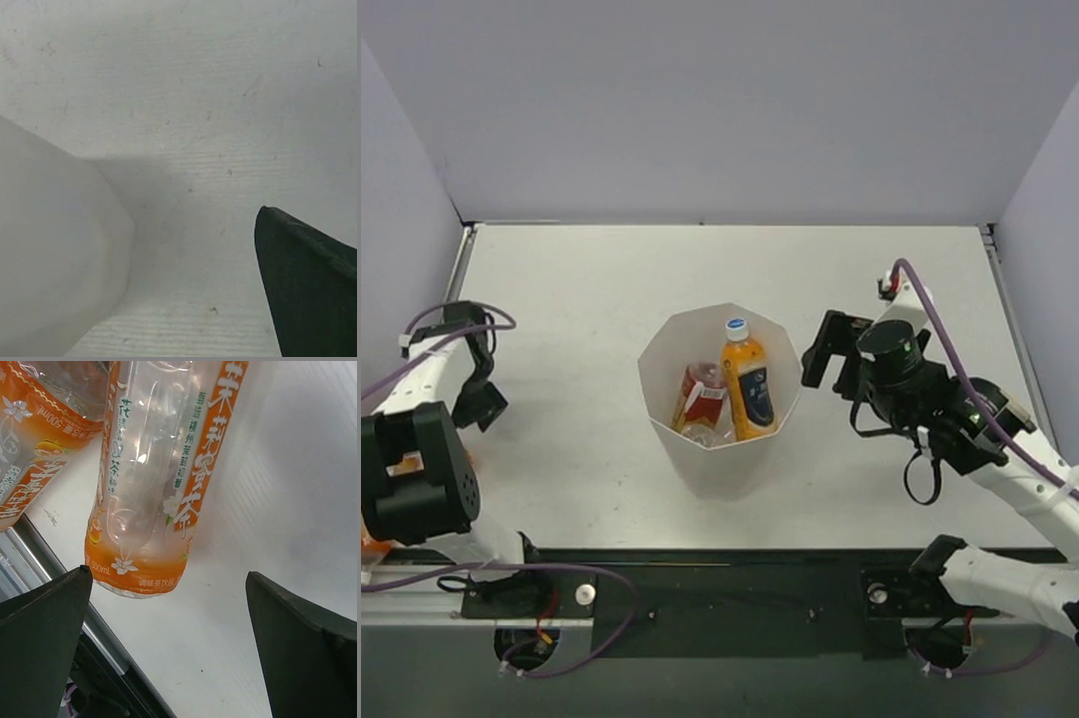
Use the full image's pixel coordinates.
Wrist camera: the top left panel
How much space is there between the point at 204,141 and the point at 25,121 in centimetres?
17.8

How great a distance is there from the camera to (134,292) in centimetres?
40.6

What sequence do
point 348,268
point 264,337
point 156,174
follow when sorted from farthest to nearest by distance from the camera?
point 156,174, point 264,337, point 348,268

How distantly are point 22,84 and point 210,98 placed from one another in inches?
7.41

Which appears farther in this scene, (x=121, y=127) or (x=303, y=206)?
(x=121, y=127)

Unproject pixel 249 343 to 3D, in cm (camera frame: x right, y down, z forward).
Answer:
(5.6, 13.1, 38.4)

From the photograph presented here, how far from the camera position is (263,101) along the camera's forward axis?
39.8cm

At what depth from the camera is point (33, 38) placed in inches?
17.70

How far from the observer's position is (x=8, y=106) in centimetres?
44.8

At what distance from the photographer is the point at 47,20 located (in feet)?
1.47

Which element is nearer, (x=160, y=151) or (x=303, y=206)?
(x=303, y=206)

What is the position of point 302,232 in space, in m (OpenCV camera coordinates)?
(0.031, 0.013, 0.120)

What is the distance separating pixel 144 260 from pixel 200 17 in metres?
0.22

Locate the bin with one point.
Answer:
(15, 240)

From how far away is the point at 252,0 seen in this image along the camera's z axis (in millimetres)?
407

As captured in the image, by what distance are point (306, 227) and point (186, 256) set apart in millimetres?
281

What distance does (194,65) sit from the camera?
0.41 metres

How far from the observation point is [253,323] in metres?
0.38
